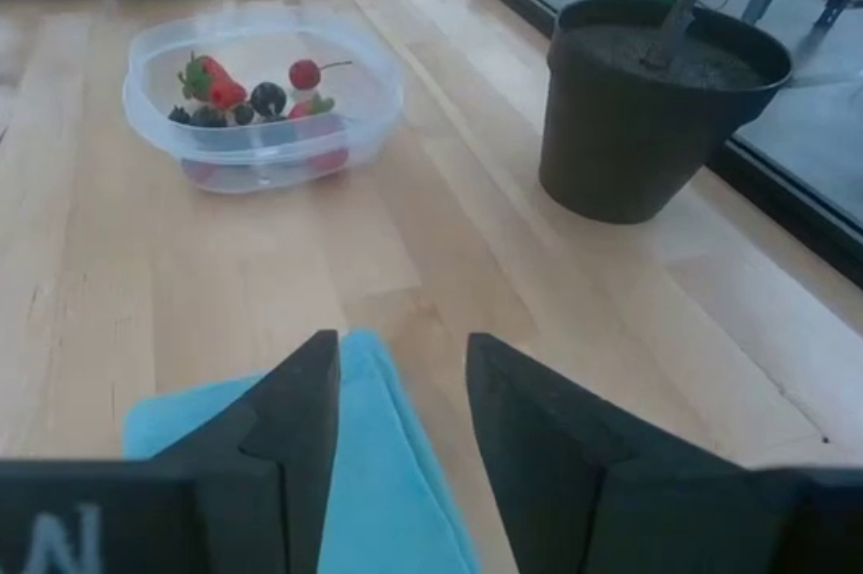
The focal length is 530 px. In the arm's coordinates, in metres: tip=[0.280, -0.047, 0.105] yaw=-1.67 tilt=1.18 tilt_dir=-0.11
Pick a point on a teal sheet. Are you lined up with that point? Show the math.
Teal sheet: at (379, 478)
Where the gripper would land, going straight down: (379, 542)
Offset right in the image ≈ 0.001 m
Offset up in the image ≈ 0.021 m
Image right, in the arm's axes = (cos(yaw), sin(yaw)) = (cos(-1.67), sin(-1.67)) = (-0.099, -0.995)
Image up, in the arm's axes = (-sin(yaw), cos(yaw)) = (0.995, -0.099)
Move = offset right × image right + offset up × image up = 0.001 × (-0.099, -0.995) + 0.021 × (0.995, -0.099) = (0.021, -0.003) m
New position = tip + move = (0.280, -0.047) + (0.021, -0.003) = (0.301, -0.050) m
Length of the move = √(0.021² + (-0.003)²) = 0.021 m
Lined up (within 0.02 m)? 0.021 ≥ 0.02, so no
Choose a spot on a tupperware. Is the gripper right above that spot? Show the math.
Tupperware: at (263, 103)
Where the gripper would land, going straight down: (379, 542)
Offset right in the image ≈ -0.072 m
Offset up in the image ≈ 0.281 m
Image right, in the arm's axes = (cos(yaw), sin(yaw)) = (cos(-1.67), sin(-1.67)) = (-0.099, -0.995)
Image up, in the arm's axes = (-sin(yaw), cos(yaw)) = (0.995, -0.099)
Move = offset right × image right + offset up × image up = -0.072 × (-0.099, -0.995) + 0.281 × (0.995, -0.099) = (0.287, 0.044) m
New position = tip + move = (0.280, -0.047) + (0.287, 0.044) = (0.567, -0.003) m
Length of the move = √(0.287² + 0.044²) = 0.290 m
Lined up (within 0.02 m)? 0.290 ≥ 0.02, so no
